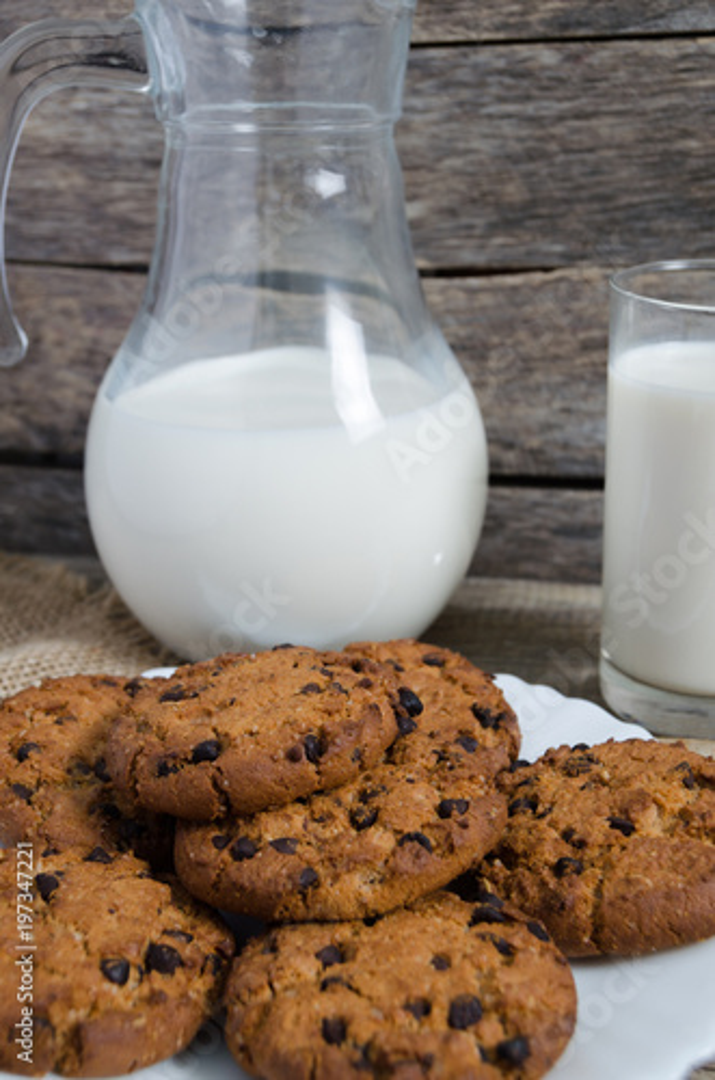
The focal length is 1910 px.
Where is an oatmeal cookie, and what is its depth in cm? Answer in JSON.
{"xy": [253, 731], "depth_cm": 43.4}
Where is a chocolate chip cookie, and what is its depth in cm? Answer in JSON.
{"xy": [366, 821], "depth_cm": 42.3}
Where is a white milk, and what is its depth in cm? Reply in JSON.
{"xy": [286, 500], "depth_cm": 53.4}
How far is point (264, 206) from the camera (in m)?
0.54
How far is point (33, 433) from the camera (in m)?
0.72
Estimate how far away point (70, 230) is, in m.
0.68
